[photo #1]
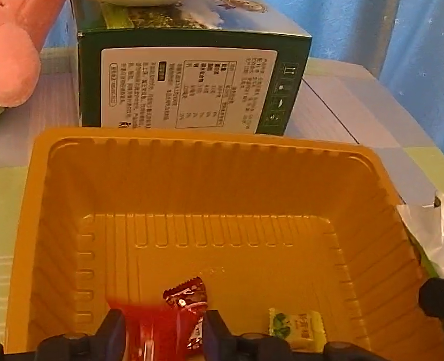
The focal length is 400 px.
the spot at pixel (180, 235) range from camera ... 12 inches
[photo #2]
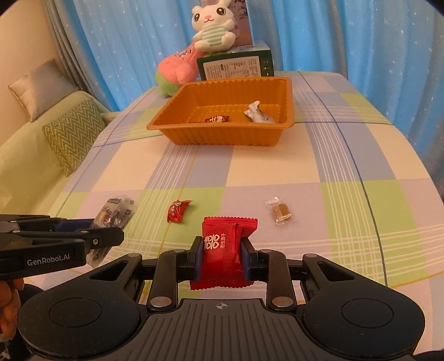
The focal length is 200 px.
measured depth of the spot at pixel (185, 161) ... 15 inches
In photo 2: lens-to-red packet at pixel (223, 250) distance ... 5 inches
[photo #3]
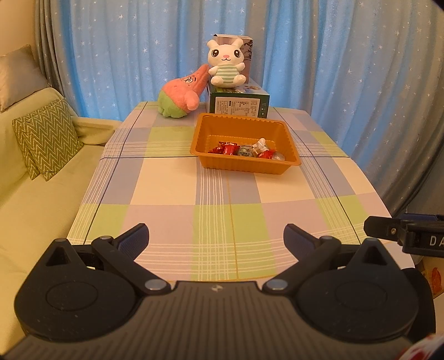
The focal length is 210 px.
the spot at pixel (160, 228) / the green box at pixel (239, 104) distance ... 19 inches
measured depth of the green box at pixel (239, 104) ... 26 inches
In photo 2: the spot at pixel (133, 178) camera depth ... 15 inches
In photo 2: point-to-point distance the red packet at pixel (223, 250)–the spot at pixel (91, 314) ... 4 inches
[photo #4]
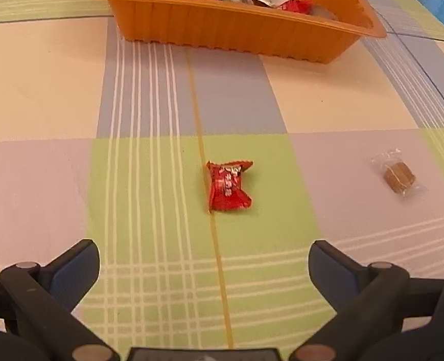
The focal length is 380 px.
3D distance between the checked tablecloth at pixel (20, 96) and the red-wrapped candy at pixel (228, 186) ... 7 inches
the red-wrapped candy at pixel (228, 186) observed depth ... 9 inches
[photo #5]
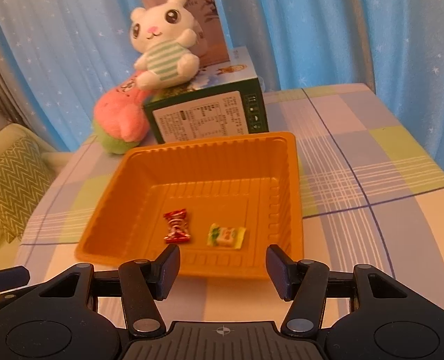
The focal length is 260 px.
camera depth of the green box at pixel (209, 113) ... 17 inches
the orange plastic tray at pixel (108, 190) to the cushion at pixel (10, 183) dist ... 38 inches
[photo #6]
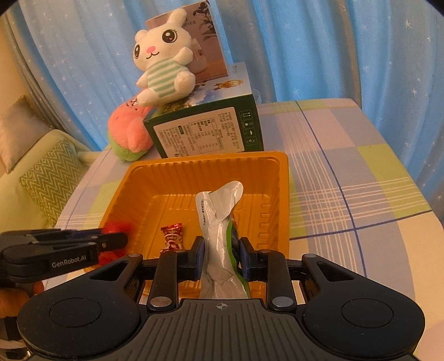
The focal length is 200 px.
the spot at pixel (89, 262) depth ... 6 inches
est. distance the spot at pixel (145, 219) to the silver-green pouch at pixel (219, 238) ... 10 inches
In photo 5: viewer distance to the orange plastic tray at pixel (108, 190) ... 14 inches
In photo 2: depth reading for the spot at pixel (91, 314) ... 2 inches
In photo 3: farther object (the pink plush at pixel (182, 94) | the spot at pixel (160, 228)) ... The pink plush at pixel (182, 94)
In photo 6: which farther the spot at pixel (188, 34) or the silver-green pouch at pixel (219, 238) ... The spot at pixel (188, 34)
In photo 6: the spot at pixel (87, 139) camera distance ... 46 inches
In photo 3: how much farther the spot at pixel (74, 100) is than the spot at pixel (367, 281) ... 43 inches
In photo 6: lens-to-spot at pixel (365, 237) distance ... 9 inches
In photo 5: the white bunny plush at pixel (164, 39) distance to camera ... 15 inches
